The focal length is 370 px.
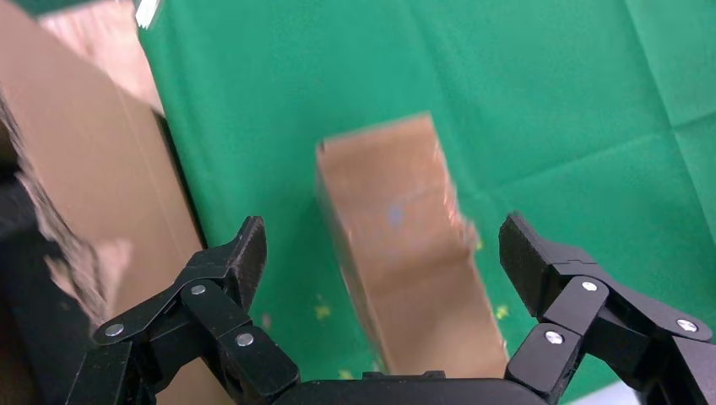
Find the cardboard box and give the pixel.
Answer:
(405, 245)

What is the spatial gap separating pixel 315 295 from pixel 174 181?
182 millimetres

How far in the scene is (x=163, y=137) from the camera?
1.177ft

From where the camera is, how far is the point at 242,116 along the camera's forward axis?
1.227 feet

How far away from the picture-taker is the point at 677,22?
444mm

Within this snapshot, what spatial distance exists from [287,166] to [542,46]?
0.32 m

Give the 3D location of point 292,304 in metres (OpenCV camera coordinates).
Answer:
(-0.071, 0.104, 0.391)

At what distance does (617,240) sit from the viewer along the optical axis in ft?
1.44

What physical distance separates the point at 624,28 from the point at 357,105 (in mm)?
337

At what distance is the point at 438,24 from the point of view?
400 millimetres

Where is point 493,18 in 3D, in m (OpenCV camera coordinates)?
(0.151, -0.211, 0.409)

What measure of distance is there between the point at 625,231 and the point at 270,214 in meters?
0.42

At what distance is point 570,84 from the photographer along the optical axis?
42.5 centimetres

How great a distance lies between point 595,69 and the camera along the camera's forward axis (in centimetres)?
43.0

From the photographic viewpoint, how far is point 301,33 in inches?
14.91
